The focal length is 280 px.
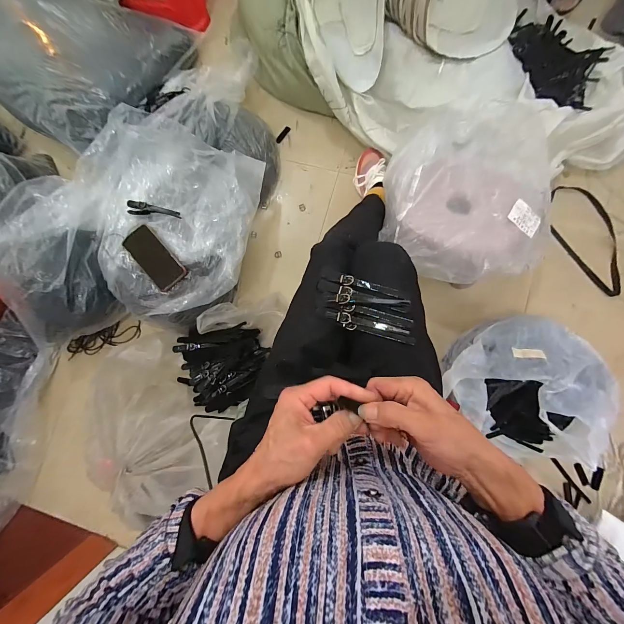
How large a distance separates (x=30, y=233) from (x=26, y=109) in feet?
1.226

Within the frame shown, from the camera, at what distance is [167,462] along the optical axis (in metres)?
0.694

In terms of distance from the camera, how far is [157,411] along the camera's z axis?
0.720 m

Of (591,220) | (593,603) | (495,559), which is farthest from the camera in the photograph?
(591,220)

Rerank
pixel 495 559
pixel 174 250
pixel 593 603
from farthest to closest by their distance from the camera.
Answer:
1. pixel 174 250
2. pixel 593 603
3. pixel 495 559

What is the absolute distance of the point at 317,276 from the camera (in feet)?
1.491

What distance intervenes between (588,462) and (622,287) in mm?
521

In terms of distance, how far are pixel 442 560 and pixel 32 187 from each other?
1.126 meters

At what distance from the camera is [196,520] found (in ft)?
0.773

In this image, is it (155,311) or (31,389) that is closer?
(155,311)

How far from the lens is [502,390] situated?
24.80 inches

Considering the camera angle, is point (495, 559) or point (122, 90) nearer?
point (495, 559)

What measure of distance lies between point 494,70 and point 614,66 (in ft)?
0.968

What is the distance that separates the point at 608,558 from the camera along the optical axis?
0.215 metres

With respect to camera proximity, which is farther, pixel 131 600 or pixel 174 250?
pixel 174 250

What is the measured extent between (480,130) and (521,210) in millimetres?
225

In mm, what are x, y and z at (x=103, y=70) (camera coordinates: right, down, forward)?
(-595, -690, 793)

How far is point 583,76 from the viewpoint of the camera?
2.372 feet

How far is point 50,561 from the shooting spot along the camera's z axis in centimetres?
88.7

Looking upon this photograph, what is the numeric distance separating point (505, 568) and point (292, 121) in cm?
105.4

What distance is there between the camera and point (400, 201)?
608 mm

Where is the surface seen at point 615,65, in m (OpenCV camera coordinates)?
(0.760, -0.617, 0.696)

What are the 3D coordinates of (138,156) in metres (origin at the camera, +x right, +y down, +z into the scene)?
(-0.433, -0.389, 0.693)
